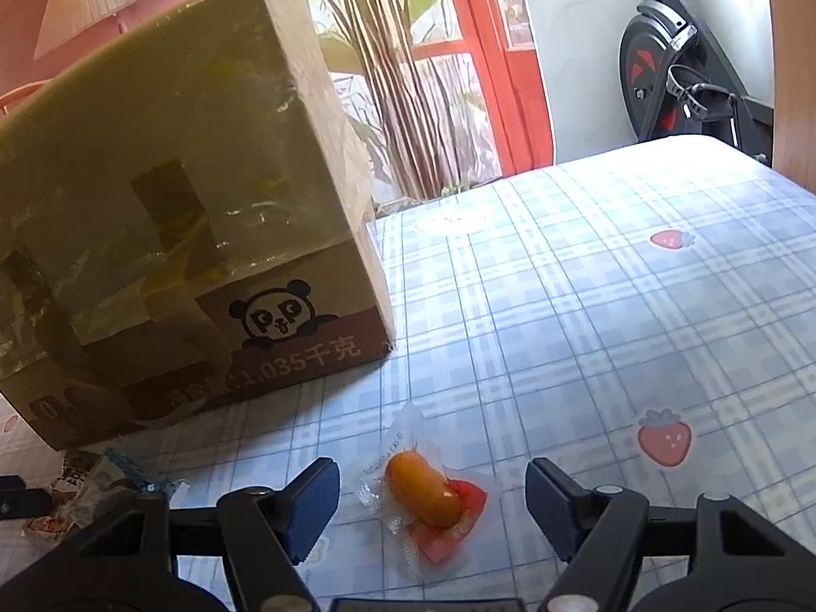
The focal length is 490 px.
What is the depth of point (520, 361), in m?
0.25
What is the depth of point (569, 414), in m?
0.22
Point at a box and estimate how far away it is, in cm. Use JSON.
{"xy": [154, 247], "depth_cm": 21.5}
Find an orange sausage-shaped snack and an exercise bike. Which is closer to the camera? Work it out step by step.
Orange sausage-shaped snack: at (423, 491), depth ≈ 19.4 cm
Exercise bike: at (681, 84), depth ≈ 72.3 cm
Comparison: 19.4 < 72.3
Answer: orange sausage-shaped snack
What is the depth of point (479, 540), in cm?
18.5
